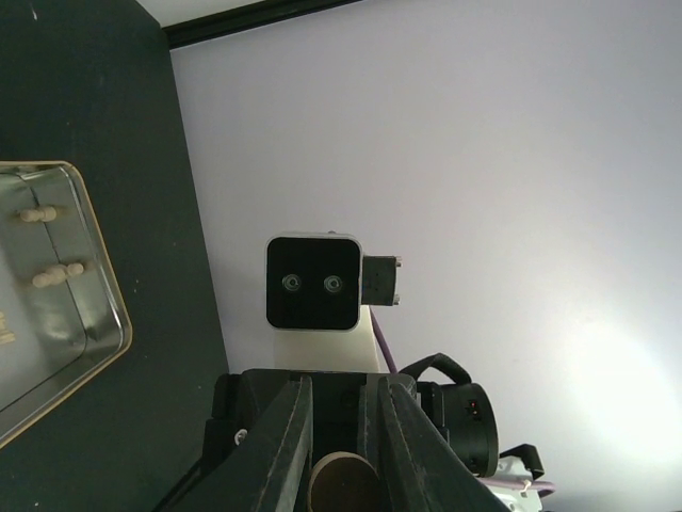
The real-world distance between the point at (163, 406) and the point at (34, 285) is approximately 238 millimeters.
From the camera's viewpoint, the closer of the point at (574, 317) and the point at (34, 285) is the point at (34, 285).
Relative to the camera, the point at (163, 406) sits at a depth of 534 millimeters.
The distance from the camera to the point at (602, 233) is 724 millimeters.
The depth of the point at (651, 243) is 717 millimeters.
